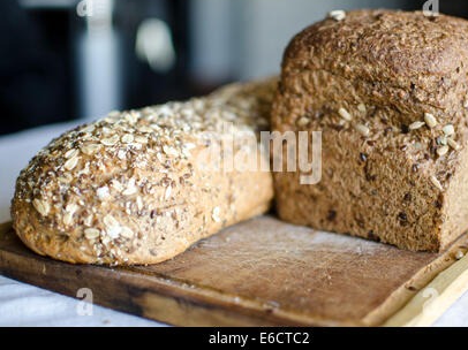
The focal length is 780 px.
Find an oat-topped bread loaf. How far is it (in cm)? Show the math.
Location: (145, 180)
Endpoints: (16, 228), (268, 127)
Size in the image = sqrt((268 - 16)**2 + (228 - 127)**2) = 271 px
Real size ~ 16.5 cm
Depth = focal length * real size / size in the image = 780 * 16.5 / 271 = 47.5 cm
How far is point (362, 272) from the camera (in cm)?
46.8
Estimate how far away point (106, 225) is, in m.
0.46
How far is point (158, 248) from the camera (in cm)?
47.3
